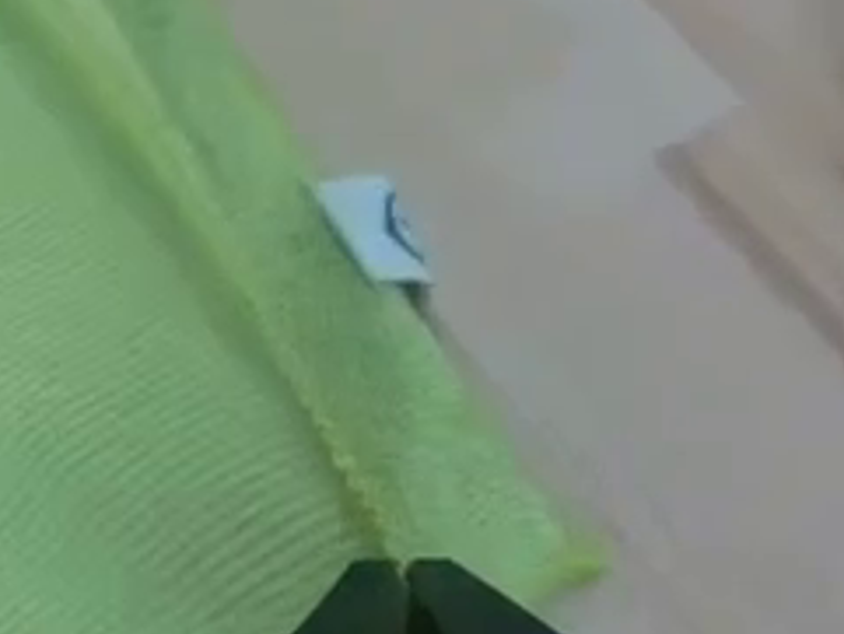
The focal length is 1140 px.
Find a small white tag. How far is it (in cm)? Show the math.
Location: (379, 225)
Opposite edges: (349, 178), (396, 284)
Apparent size = sqrt((396 - 349)^2 + (284 - 178)^2) = 116 px
Physical size ≈ 2.0 cm
Depth = focal length * physical size / apparent size = 1140 * 2.0 / 116 = 19.7 cm
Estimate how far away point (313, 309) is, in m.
0.183
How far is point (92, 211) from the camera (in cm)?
18.8
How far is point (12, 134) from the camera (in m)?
0.192
